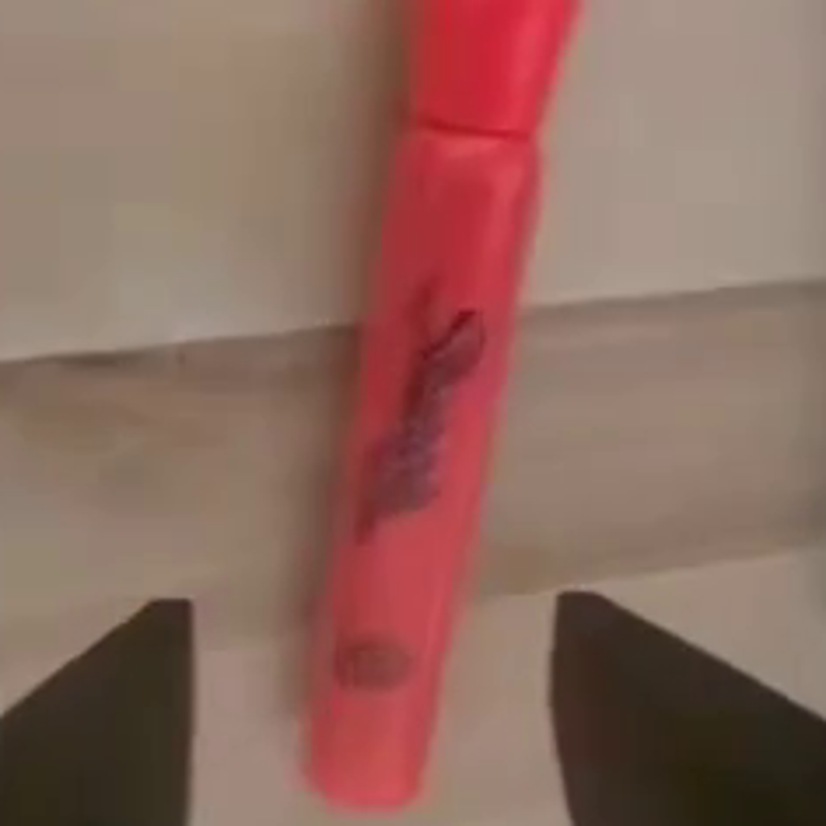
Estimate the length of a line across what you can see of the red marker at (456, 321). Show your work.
Physical size ≈ 1.7 cm
Edges: (371, 305), (512, 333)
Size in pixels = √((512 − 371)² + (333 − 305)²) = 144 px
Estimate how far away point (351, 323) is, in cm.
14.5
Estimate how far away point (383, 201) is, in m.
0.138
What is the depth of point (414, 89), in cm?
12.7
